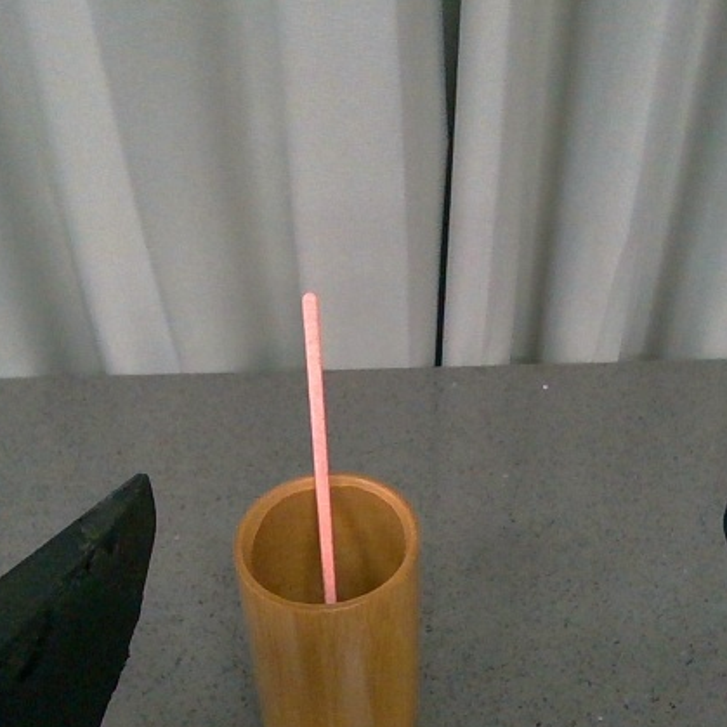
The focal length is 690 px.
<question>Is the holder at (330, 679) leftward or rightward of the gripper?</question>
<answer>Left</answer>
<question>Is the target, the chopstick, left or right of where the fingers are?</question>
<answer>Left</answer>
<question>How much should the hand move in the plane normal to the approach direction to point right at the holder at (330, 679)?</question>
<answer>Left by 25 millimeters, down by 193 millimeters</answer>
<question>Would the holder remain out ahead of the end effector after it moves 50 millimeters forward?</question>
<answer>Yes</answer>
